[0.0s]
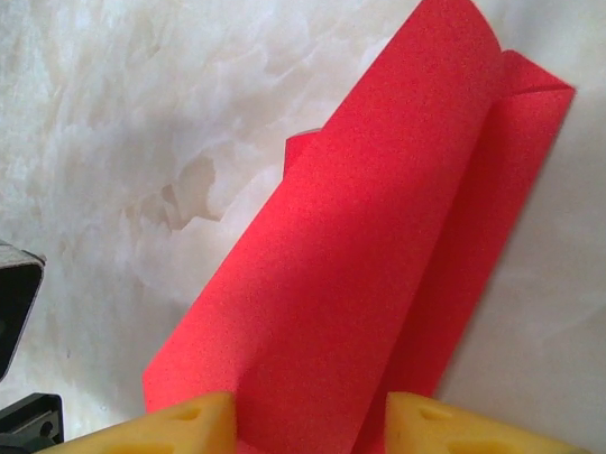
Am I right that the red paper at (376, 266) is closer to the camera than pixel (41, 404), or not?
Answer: yes
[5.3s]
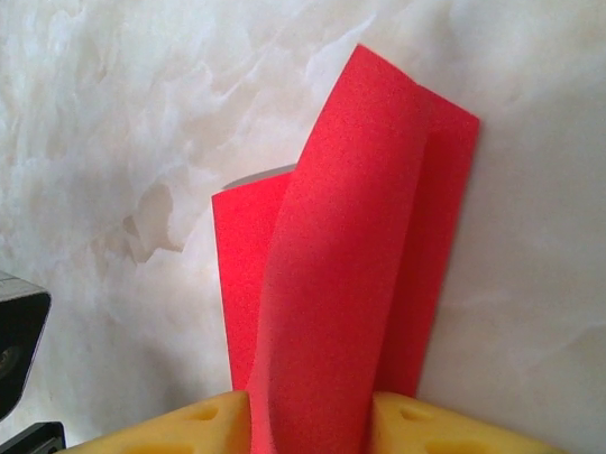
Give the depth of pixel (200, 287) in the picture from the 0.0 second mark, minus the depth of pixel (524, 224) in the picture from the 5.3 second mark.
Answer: 92 mm
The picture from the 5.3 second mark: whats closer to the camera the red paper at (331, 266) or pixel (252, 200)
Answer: the red paper at (331, 266)
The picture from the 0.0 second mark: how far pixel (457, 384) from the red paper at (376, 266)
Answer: about 33 mm
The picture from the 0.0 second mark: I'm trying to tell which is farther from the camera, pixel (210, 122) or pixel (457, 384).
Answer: pixel (210, 122)
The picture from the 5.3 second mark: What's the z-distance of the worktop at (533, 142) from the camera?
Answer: about 75 mm
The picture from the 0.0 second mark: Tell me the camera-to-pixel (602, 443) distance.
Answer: about 76 mm
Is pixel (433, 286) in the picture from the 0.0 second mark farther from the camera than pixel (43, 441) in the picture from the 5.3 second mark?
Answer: no
